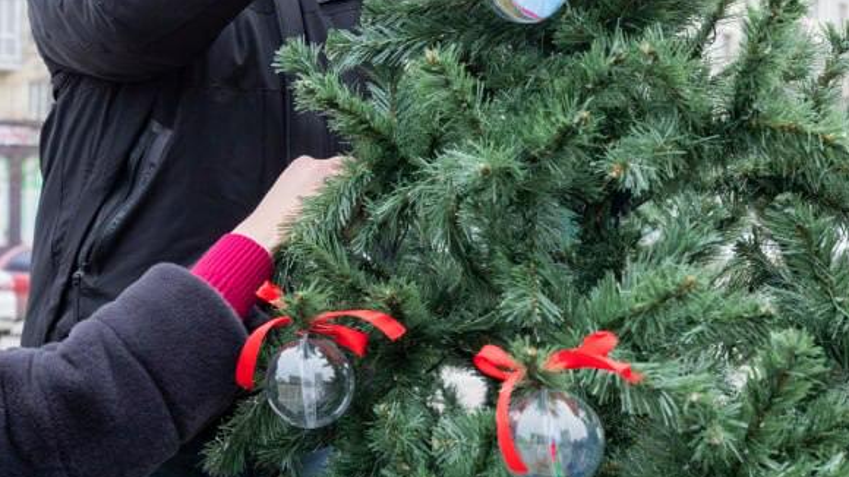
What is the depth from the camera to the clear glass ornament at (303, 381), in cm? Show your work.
Opposite edges: (308, 333), (308, 430)
Physical size across the line of sight ≈ 10.1 cm
Size in pixels = 430 − 333 = 97 px
Focal length ≈ 1630 px
Depth = focal length × physical size / size in pixels = 1630 × 10.1 / 97 = 169.7 cm
